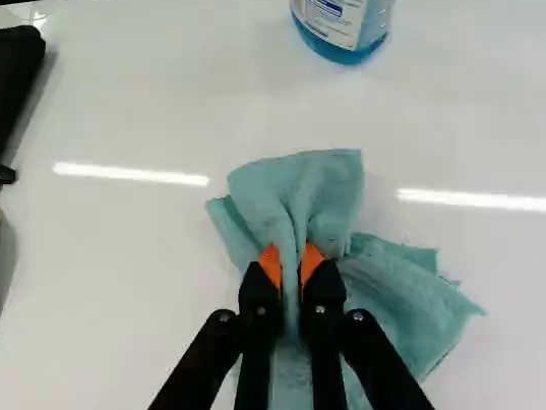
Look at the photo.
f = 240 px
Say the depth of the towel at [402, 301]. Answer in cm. Around 17.4cm.
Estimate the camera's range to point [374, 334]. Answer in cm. Around 10.8cm.
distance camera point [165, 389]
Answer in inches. Around 3.6in.
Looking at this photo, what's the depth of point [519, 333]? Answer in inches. Around 6.6in.
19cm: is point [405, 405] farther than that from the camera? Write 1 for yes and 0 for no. 0
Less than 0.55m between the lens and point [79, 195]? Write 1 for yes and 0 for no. 1
